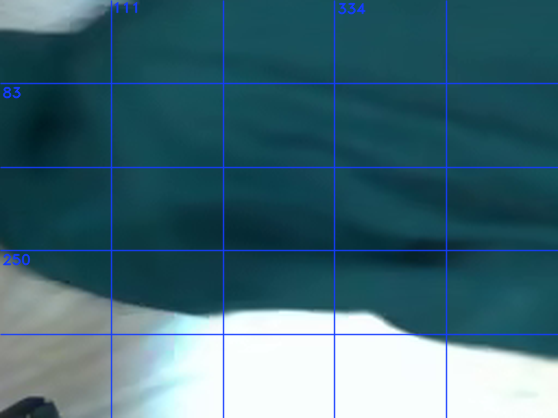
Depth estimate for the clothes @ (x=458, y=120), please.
0.335 metres
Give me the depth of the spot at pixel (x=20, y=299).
0.310 metres
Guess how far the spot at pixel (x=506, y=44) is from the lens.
0.340 metres
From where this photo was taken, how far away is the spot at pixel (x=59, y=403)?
0.316 metres
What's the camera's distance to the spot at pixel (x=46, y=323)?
0.313 metres
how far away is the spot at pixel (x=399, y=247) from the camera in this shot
0.337 metres
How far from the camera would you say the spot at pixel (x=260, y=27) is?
0.317 metres
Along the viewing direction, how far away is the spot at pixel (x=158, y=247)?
0.316 metres
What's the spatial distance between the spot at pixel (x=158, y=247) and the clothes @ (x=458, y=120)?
0.152 metres
